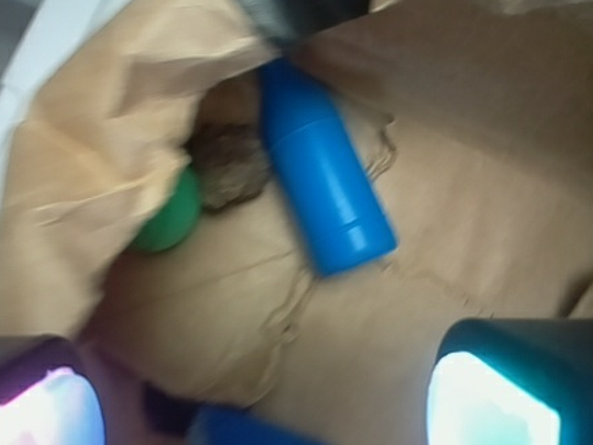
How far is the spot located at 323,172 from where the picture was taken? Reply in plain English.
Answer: That's 17.0 cm.
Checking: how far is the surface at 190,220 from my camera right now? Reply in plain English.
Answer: 17.6 cm, roughly.
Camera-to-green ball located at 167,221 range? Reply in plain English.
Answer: About 16.7 cm.
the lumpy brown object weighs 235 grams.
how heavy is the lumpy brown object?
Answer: 235 grams
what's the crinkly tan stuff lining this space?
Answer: it looks like crumpled brown paper.
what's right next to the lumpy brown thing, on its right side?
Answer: the blue bottle-shaped object
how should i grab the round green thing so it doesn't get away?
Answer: close the fingers gently around its middle so it doesn't roll or slip out.
